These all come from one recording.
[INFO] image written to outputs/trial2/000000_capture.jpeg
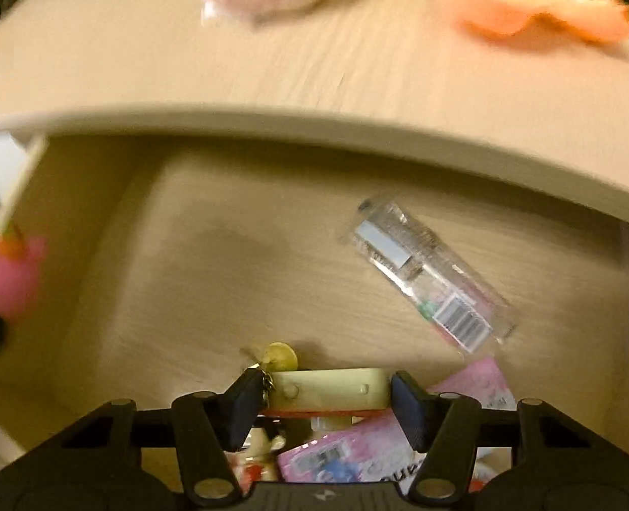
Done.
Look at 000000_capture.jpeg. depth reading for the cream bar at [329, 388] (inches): 5
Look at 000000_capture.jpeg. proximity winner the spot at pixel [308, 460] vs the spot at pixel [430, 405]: spot at pixel [430, 405]
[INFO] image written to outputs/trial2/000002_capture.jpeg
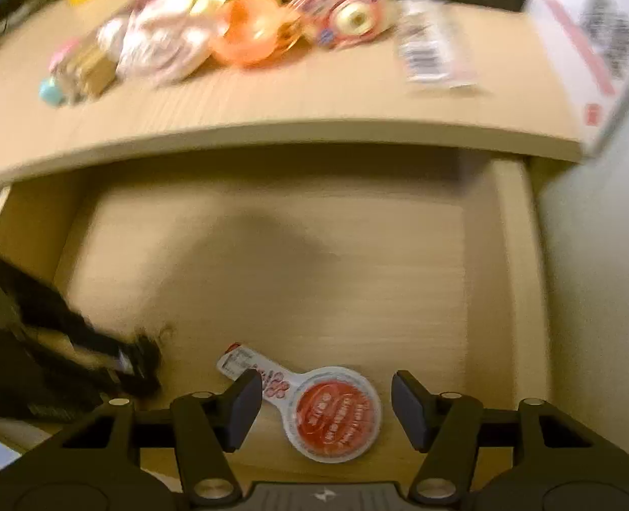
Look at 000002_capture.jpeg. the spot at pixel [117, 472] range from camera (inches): 2
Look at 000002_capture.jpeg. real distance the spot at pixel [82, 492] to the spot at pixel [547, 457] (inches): 3
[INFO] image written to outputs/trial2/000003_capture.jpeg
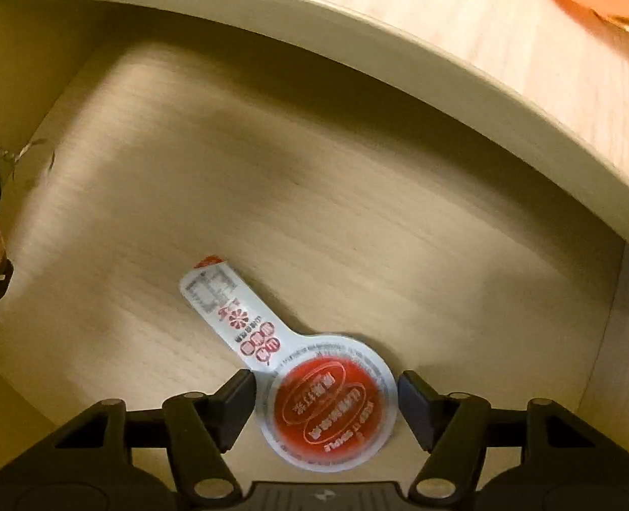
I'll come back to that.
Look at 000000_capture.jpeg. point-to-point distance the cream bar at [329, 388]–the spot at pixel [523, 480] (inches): 4
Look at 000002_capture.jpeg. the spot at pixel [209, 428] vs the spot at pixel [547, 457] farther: spot at pixel [209, 428]
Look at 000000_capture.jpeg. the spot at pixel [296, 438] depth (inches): 7
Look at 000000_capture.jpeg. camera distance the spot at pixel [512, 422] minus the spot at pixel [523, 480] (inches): 1
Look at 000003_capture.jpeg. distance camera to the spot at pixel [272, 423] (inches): 5
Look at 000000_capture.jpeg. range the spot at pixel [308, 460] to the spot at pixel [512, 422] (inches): 5
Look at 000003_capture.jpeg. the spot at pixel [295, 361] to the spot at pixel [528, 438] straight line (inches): 4
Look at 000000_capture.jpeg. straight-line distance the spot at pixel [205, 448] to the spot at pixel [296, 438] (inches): 5
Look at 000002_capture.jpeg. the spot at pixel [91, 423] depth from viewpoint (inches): 3
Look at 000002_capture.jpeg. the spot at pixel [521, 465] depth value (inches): 2
